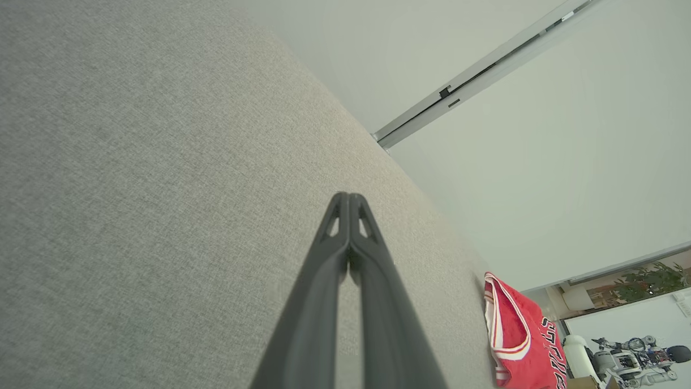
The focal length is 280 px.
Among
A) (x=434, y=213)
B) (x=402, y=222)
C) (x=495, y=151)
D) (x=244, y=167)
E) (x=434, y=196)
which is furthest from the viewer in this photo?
(x=434, y=196)

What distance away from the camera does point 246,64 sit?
0.303m

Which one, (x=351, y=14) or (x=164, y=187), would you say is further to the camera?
(x=351, y=14)

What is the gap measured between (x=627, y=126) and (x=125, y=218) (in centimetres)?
112.8

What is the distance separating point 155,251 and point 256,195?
0.283 feet

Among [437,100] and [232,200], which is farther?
[437,100]

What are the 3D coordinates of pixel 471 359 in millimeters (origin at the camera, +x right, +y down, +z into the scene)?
(182, 238, 398)

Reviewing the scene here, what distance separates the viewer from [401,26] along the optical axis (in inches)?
26.53

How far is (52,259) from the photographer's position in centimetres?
12.9

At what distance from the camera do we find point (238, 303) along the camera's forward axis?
0.189 m

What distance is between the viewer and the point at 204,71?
249mm

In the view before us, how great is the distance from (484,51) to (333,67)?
396mm

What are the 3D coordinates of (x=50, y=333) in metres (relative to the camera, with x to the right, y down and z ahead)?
(-0.142, 0.067, 0.121)

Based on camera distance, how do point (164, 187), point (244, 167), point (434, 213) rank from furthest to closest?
1. point (434, 213)
2. point (244, 167)
3. point (164, 187)

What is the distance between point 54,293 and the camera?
4.98 inches

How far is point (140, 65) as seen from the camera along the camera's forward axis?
0.203 m

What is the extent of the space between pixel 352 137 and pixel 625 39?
0.751m

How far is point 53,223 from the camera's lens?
0.134 m

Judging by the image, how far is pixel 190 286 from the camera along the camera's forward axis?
0.563ft

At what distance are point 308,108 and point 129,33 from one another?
0.198 m

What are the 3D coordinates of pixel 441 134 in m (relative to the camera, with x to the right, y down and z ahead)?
(0.296, -0.187, 0.854)

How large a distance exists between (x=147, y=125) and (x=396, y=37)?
0.672 metres

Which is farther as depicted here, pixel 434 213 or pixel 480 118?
pixel 480 118
